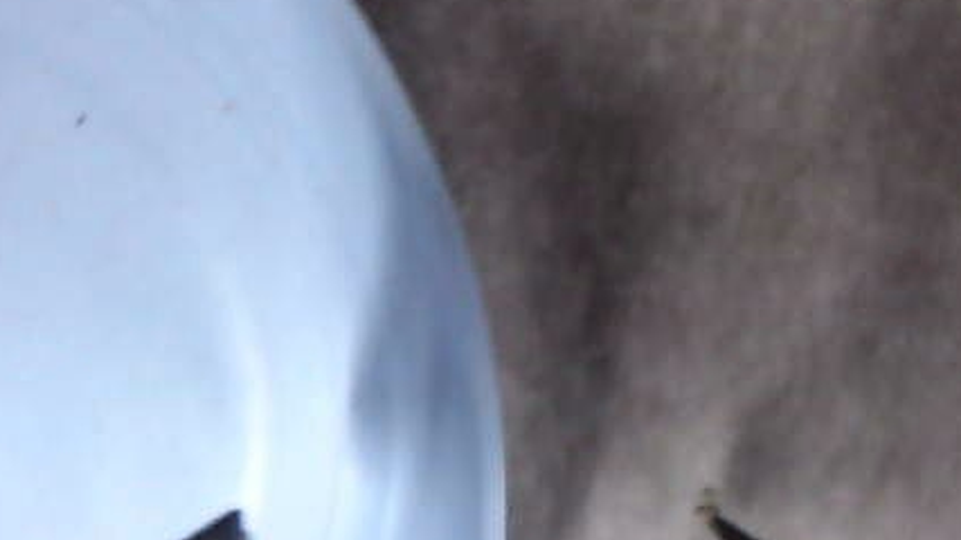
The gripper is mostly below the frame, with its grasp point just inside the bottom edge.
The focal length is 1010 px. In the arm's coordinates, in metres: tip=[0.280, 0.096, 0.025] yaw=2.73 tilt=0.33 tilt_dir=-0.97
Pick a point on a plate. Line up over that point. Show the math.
Plate: pixel (25, 255)
Spot straight below the gripper: (477, 525)
Gap right in the image ~ -0.075 m
Gap up in the image ~ 0.033 m
Image right, in the arm's axes = (cos(yaw), sin(yaw)) = (cos(2.73), sin(2.73)) = (-0.916, 0.400)
Image up, in the arm's axes = (-sin(yaw), cos(yaw)) = (-0.400, -0.916)
Move = gap right * image right + gap up * image up = -0.075 * (-0.916, 0.400) + 0.033 * (-0.400, -0.916) = (0.055, -0.060) m
Goal = tip + move = (0.280, 0.096) + (0.055, -0.060) = (0.335, 0.036) m
Distance to move = sqrt(0.055**2 + (-0.060)**2) = 0.081 m
Lined up already (within 0.02 m)? 0.081 >= 0.02, so no
